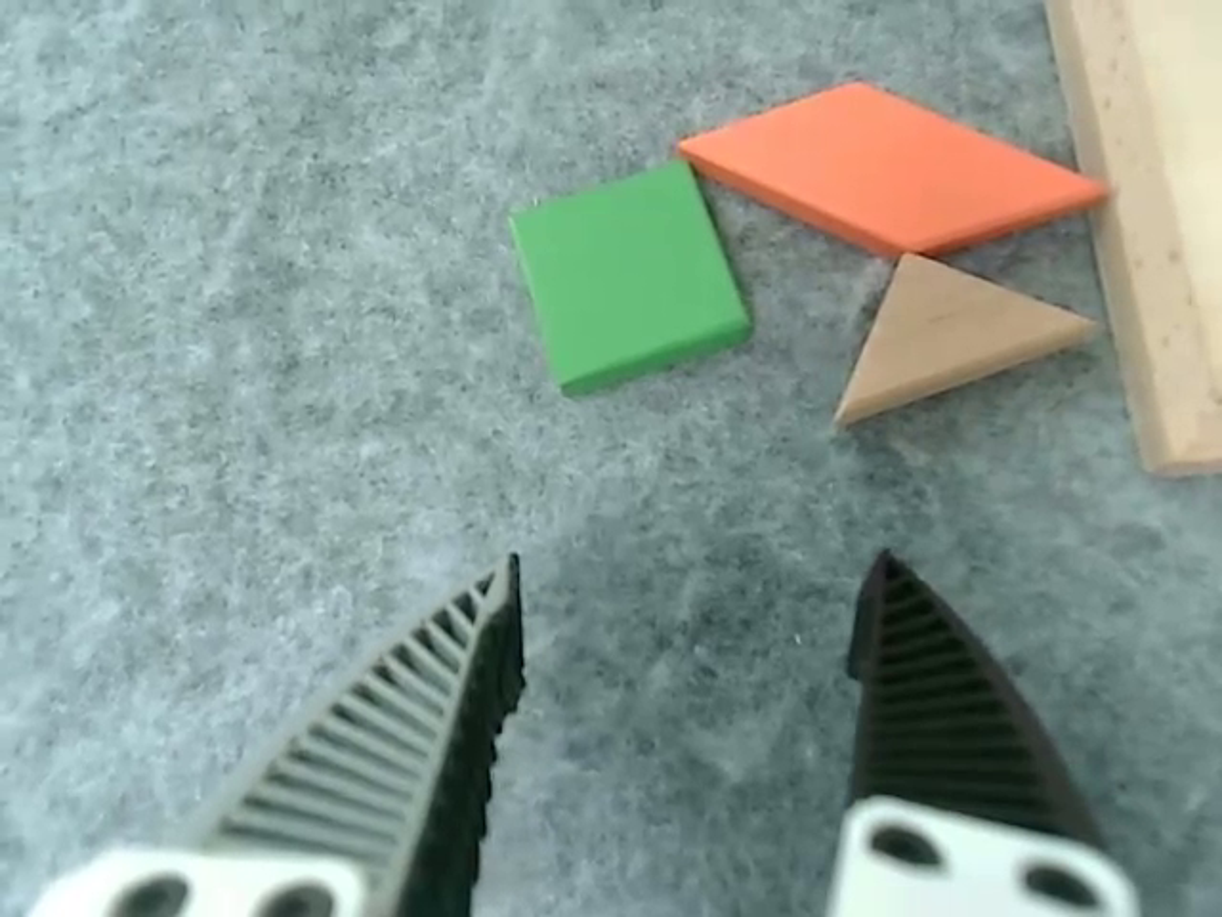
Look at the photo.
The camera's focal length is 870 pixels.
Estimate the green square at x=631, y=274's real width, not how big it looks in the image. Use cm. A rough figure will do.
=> 3 centimetres
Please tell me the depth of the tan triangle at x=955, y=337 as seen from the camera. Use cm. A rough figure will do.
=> 14 centimetres
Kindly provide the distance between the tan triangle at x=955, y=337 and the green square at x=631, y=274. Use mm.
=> 53 millimetres
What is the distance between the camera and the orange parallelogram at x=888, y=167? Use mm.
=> 147 millimetres
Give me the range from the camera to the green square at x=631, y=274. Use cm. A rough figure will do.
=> 14 centimetres
